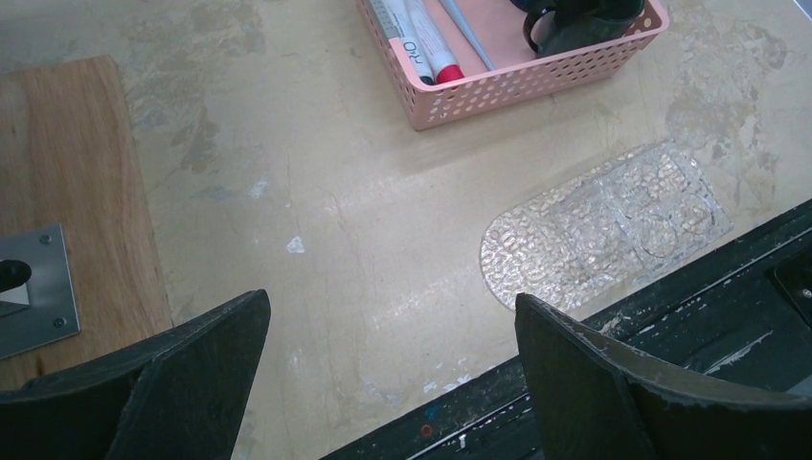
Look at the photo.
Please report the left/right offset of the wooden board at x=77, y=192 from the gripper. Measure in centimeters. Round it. Best guess: 30 cm to the left.
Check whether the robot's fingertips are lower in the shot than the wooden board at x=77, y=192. Yes.
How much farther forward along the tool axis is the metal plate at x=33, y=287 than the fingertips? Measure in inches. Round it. About 4 in.
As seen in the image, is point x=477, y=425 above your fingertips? No.
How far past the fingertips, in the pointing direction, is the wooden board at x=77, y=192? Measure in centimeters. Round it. Approx. 19 cm.
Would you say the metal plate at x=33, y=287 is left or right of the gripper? Confirmed: left.
